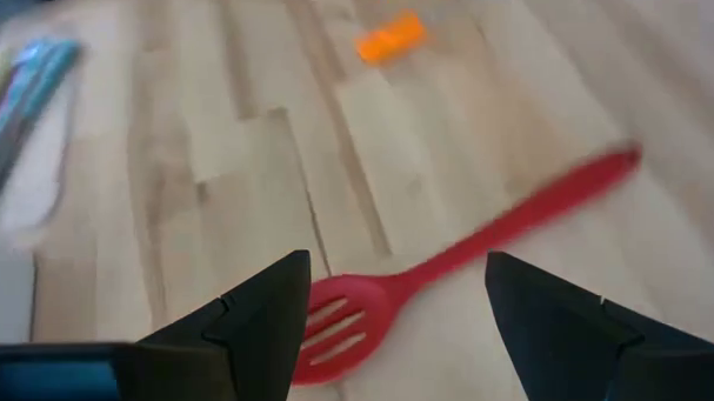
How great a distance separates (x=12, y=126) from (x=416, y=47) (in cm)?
38.8

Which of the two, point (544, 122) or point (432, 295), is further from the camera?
point (544, 122)

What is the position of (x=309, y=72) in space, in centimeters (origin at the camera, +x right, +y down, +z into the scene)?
(-4.1, -11.2, 33.3)

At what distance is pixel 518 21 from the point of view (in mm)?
314

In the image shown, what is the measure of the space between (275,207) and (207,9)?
0.246 m

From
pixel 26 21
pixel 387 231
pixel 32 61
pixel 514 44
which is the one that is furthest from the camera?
pixel 26 21

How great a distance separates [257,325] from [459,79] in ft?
0.918

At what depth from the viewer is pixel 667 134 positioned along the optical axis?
9.95 inches

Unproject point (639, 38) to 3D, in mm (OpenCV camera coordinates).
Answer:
(218, -125, 286)

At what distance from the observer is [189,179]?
12.29 inches

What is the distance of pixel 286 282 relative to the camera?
0.084 m

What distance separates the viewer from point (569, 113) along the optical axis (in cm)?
27.2

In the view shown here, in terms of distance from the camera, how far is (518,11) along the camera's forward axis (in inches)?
12.53

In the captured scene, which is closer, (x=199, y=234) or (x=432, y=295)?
(x=432, y=295)

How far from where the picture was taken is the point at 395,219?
0.265m

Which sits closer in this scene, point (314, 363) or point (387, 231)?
point (314, 363)

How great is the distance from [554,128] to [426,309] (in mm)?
159

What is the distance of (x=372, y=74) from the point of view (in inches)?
12.57

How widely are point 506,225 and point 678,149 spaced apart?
131 millimetres

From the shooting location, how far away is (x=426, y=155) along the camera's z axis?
28.0cm

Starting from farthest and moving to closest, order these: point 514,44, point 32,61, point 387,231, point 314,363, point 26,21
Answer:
point 26,21
point 32,61
point 514,44
point 387,231
point 314,363

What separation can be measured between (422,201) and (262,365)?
0.679 feet

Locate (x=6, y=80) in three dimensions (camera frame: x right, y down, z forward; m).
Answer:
(-0.360, -0.123, 0.395)
